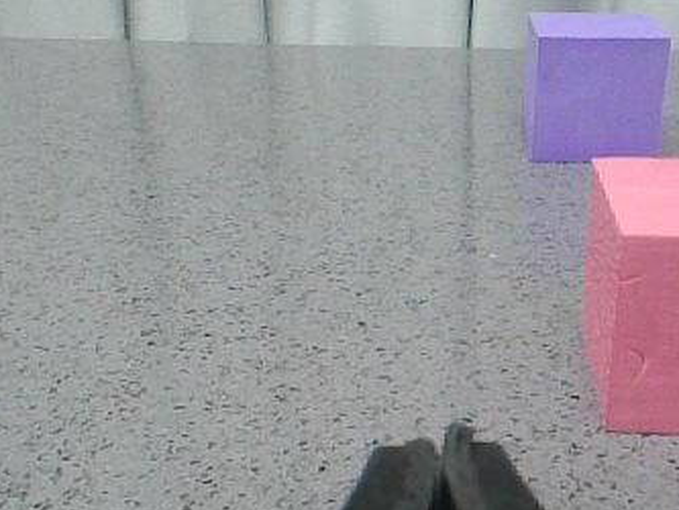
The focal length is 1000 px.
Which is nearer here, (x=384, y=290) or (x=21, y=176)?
(x=384, y=290)

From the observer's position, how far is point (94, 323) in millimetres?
337

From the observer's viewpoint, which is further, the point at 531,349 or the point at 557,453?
the point at 531,349

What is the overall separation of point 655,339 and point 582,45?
0.731 ft

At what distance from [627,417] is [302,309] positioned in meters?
0.120

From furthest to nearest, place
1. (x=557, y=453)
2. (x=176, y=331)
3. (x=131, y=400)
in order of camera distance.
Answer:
1. (x=176, y=331)
2. (x=131, y=400)
3. (x=557, y=453)

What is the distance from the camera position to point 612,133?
0.456 meters

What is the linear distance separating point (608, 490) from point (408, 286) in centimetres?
12.5

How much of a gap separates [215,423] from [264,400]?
0.054 feet

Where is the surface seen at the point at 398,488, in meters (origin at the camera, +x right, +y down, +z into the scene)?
(0.006, 0.026, 0.109)

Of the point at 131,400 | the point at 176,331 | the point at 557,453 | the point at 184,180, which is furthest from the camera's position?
the point at 184,180

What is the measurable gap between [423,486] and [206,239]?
29.7 cm

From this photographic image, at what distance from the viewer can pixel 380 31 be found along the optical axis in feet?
2.265

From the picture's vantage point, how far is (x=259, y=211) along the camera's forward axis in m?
0.423

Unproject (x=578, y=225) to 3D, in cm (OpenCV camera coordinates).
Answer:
(9.6, -1.2, 40.0)

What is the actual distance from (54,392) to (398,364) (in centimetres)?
10.0

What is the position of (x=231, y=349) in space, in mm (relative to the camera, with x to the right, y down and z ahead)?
(-34, 30, 318)

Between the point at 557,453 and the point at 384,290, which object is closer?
the point at 557,453

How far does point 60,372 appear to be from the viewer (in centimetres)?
30.9

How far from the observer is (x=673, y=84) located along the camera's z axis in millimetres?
592

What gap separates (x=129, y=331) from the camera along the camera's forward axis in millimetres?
332

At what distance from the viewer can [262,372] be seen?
0.304 meters

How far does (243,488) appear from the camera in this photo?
0.254m
